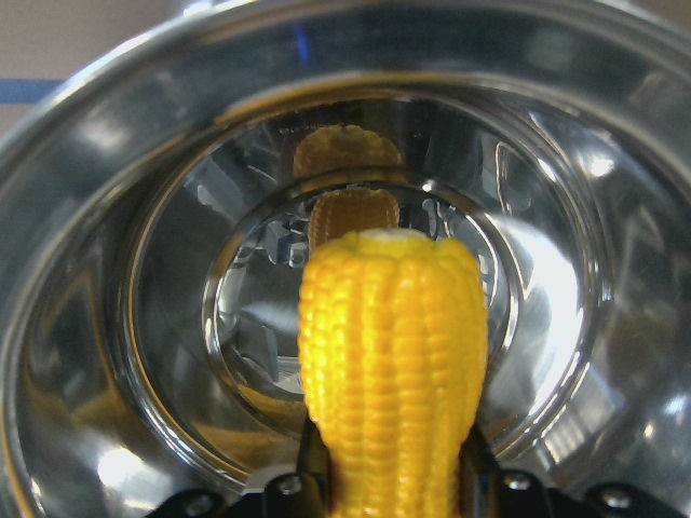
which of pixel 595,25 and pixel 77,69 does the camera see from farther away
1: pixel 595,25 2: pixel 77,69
2
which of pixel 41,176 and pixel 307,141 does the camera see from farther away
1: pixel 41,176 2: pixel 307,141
2
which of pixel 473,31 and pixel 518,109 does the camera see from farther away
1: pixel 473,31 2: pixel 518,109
2
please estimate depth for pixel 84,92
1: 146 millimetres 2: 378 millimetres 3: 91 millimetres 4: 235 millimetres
3
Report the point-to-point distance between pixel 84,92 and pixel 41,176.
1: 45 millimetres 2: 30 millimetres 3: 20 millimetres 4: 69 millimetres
3
